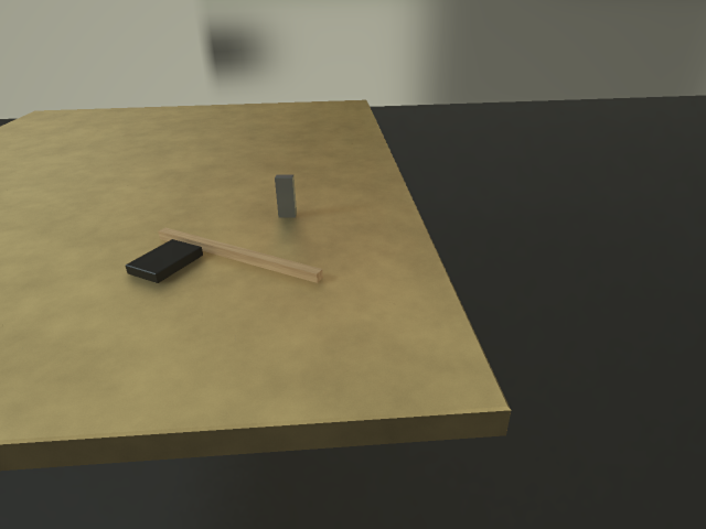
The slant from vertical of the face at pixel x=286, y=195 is 0°.
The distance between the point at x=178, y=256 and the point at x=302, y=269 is 14 cm.
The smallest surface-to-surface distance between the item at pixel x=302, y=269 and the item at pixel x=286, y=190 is 10 cm.
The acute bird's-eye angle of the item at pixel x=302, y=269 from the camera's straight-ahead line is 61°.
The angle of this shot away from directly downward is 60°.
